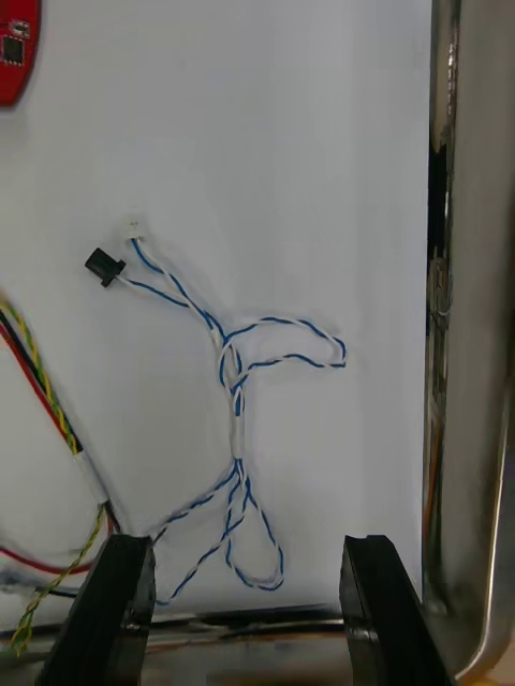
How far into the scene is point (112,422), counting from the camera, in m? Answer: 0.162 m
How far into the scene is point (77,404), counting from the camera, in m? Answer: 0.160 m
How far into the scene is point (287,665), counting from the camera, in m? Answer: 0.178 m
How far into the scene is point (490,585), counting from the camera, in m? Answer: 0.150 m
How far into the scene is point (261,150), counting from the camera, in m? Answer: 0.132 m
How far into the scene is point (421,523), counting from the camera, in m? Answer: 0.178 m
